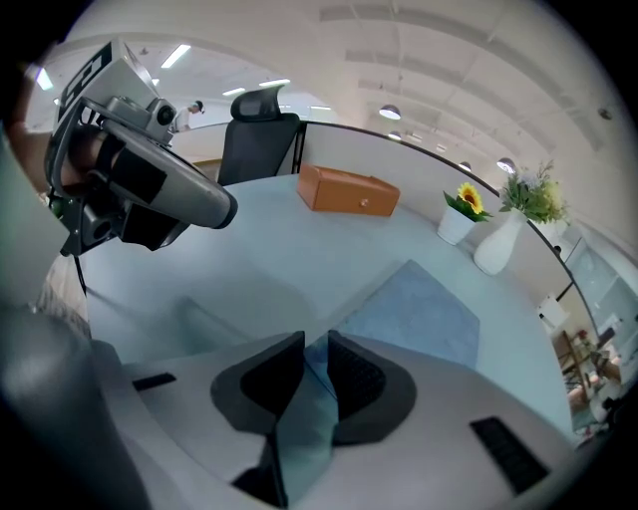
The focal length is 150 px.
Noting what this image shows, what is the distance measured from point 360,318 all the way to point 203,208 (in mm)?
140

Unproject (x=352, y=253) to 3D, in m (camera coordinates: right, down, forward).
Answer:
(0.049, -0.007, 0.219)

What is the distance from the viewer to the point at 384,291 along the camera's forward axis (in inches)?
6.07

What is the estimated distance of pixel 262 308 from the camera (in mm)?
125

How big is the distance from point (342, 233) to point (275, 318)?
0.186m

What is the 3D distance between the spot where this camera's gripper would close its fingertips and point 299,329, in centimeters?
1.6

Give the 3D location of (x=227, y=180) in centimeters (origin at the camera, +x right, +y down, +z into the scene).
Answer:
(-50.0, -42.5, 69.7)

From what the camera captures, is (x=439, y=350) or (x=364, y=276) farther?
(x=364, y=276)

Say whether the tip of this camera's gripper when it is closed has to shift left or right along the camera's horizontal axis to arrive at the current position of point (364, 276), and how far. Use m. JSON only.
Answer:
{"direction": "right", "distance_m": 0.064}

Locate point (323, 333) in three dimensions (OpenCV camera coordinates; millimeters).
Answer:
(4, 63, 119)

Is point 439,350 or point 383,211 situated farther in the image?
point 383,211

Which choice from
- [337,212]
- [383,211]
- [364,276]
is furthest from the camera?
[383,211]

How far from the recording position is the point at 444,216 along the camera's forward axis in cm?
38.0

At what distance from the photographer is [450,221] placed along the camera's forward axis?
355 mm

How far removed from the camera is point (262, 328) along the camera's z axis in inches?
4.39

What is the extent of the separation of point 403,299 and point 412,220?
388 mm

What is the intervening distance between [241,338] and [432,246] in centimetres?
41.0

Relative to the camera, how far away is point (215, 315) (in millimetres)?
108

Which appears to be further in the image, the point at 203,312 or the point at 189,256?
the point at 189,256

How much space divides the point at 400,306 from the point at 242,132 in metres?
0.936

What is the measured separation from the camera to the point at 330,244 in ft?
0.737

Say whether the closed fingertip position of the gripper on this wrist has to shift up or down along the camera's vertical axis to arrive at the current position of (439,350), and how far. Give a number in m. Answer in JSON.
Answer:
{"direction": "down", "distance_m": 0.036}

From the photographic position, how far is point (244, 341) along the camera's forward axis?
0.100 m

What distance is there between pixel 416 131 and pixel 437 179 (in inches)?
219.08

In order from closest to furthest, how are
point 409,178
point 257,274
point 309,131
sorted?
point 257,274 → point 409,178 → point 309,131

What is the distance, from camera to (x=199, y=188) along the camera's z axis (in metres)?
0.064

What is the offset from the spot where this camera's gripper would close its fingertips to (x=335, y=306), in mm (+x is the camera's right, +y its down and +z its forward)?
(23, -6, 36)
